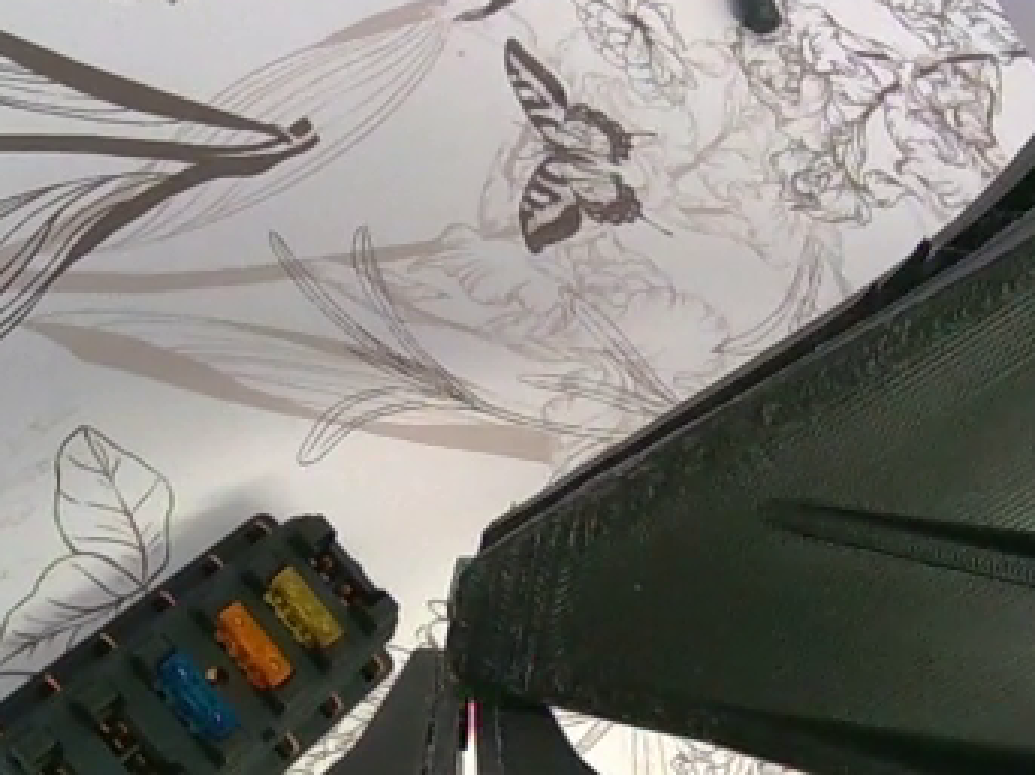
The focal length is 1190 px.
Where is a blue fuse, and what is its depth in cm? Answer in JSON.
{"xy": [185, 686], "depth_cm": 24.1}
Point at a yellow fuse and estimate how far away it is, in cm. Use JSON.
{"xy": [291, 601], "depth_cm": 26.0}
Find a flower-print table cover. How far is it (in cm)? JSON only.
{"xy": [37, 194], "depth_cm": 30.7}
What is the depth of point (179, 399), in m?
0.305
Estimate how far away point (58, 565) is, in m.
0.274
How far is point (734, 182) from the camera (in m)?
0.456
